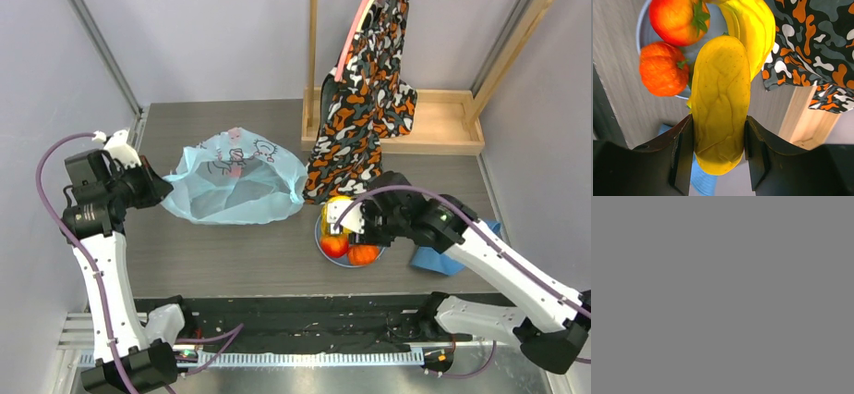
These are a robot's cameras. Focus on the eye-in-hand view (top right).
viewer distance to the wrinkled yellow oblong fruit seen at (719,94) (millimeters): 116
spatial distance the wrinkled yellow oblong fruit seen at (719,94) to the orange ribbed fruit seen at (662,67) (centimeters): 12
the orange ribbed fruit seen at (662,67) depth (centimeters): 20
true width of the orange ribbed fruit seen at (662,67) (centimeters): 7
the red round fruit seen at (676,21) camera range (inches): 7
